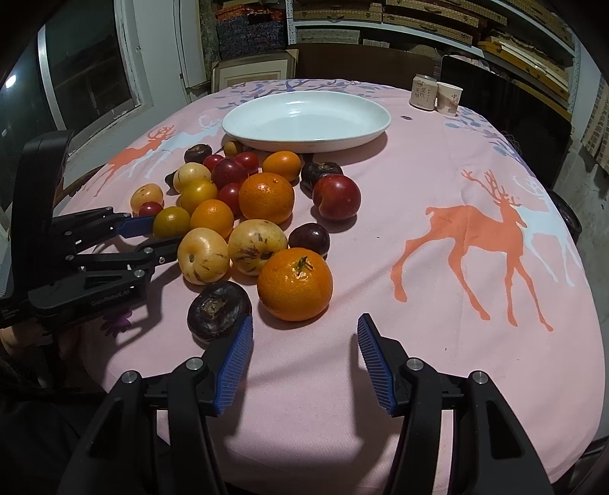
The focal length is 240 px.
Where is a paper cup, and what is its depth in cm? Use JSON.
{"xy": [449, 95], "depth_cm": 38.7}
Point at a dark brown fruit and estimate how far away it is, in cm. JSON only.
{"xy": [197, 153], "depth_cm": 27.1}
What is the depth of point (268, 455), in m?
0.091
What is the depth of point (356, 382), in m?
0.118
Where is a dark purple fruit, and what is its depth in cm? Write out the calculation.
Location: (311, 236)
Edge pixels: (292, 232), (329, 242)
Size in the image = √((329 - 292)² + (242 - 232)²) = 38 px
Real size ≈ 2.7 cm
Distance from the camera = focal length × real size / size in the image = 240 × 2.7 / 38 = 17.1 cm
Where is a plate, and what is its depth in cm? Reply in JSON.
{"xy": [295, 121], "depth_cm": 34.3}
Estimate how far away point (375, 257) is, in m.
0.175
